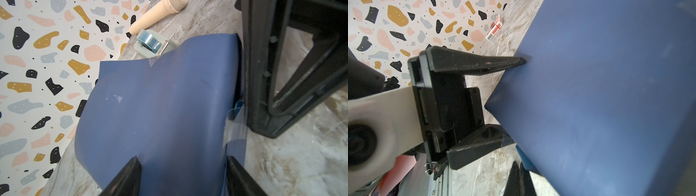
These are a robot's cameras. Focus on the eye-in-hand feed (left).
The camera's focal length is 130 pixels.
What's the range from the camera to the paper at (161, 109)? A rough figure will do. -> about 105 millimetres
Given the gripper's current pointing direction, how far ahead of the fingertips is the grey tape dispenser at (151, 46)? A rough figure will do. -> about 195 millimetres
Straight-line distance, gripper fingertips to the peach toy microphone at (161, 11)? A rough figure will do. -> about 351 millimetres
